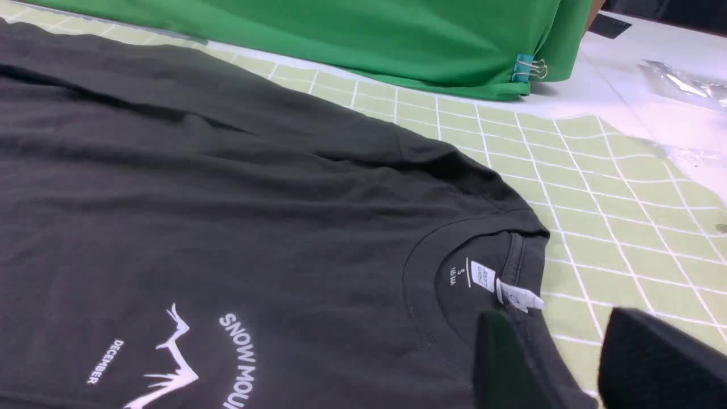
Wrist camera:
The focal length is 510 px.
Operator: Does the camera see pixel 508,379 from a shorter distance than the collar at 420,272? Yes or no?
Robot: Yes
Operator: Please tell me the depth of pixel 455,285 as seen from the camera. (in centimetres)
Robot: About 35.4 cm from the camera.
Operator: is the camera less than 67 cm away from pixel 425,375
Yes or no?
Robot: Yes
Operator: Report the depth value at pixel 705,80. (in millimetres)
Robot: It's 871 mm away.
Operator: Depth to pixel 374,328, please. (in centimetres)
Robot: Approximately 31.0 cm.
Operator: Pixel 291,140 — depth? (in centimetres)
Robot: 47.2 cm.
